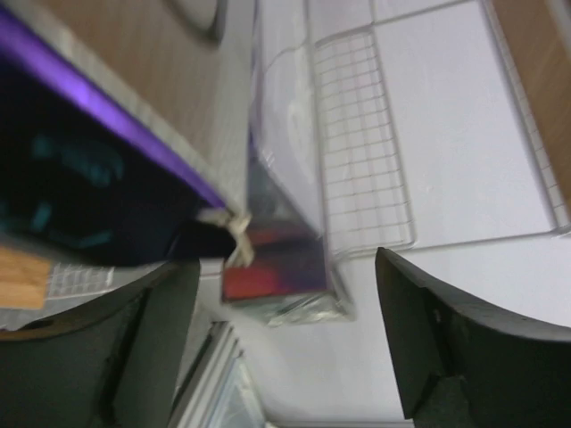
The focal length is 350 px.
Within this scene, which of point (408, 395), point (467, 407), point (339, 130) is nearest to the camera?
point (467, 407)

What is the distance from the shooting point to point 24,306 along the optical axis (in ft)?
0.924

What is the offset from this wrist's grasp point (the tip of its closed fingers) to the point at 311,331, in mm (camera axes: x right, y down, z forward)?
(38, 184, 461)

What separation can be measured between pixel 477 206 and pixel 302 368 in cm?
42.1

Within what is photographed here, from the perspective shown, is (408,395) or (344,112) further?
(344,112)

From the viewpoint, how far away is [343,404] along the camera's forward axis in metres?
0.674

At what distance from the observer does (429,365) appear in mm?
91

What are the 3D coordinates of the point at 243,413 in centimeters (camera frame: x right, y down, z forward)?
(-8.7, 36.0, 63.0)

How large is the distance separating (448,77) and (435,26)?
57mm

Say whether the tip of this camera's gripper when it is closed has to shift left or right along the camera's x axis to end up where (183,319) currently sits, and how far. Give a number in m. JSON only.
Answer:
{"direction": "left", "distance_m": 0.037}

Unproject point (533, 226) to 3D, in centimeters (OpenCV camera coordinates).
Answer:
(32.4, 1.5, 46.3)

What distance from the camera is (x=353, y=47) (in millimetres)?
289

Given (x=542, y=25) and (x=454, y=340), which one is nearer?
(x=454, y=340)

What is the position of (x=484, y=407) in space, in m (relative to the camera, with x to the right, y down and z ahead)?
(0.038, 0.038, 0.068)

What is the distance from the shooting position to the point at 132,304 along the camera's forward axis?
0.291ft

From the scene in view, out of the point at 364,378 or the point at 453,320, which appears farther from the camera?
the point at 364,378

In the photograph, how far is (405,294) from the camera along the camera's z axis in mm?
109

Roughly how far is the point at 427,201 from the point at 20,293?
17.96 inches

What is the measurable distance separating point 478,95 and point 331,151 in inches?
10.03

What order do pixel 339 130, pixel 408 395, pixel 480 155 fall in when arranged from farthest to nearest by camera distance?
pixel 480 155 > pixel 339 130 > pixel 408 395

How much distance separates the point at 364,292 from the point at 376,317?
5.3 centimetres

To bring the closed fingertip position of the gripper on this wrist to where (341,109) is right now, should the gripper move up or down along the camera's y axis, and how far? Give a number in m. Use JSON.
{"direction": "up", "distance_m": 0.102}

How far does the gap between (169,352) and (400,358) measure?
0.074m

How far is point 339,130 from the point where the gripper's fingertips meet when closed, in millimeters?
151

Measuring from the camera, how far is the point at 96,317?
3.09 inches

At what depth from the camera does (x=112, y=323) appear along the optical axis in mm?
77

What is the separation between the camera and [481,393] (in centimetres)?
6.7
